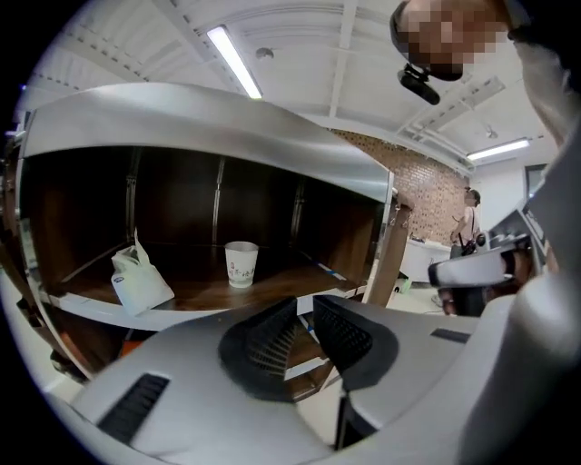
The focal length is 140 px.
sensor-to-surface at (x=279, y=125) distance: 13.5 cm.
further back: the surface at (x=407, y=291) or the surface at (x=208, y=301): The surface at (x=407, y=291).
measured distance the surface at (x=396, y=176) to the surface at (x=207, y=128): 280.2 cm.
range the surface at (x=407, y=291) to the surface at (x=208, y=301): 275.8 cm.
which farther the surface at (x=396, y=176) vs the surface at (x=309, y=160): The surface at (x=396, y=176).
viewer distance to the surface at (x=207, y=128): 10.0 cm.
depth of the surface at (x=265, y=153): 13.8 cm.
